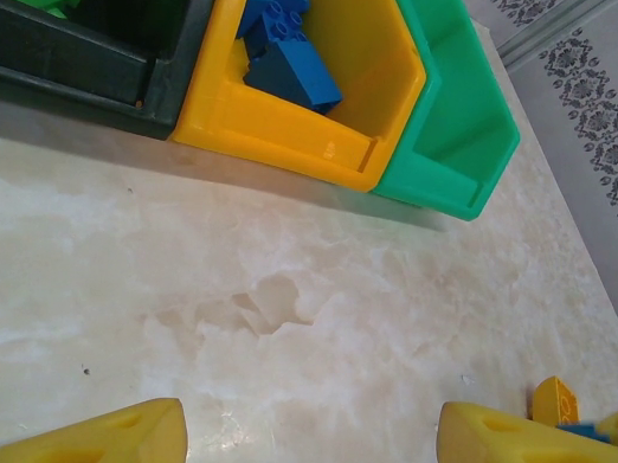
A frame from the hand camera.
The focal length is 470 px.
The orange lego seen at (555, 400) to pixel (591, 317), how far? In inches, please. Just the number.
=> 10.1
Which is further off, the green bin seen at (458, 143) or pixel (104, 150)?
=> green bin seen at (458, 143)
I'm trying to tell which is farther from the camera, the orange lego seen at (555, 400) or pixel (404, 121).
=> orange lego seen at (555, 400)
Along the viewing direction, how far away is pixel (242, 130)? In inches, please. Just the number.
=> 7.6
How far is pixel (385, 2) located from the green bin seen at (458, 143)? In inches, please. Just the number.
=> 5.1
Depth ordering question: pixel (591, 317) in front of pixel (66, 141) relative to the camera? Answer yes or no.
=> no
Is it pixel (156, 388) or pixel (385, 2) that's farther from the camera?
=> pixel (385, 2)
